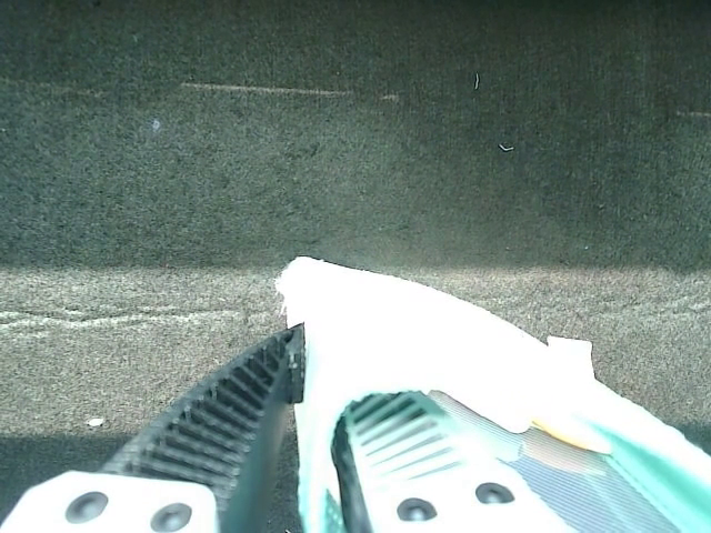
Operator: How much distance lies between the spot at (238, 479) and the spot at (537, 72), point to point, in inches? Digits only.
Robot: 7.7
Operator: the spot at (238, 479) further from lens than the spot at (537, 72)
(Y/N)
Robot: N
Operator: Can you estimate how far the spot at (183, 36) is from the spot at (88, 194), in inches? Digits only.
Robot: 2.9
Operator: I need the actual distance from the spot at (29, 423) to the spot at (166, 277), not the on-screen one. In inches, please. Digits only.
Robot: 3.8
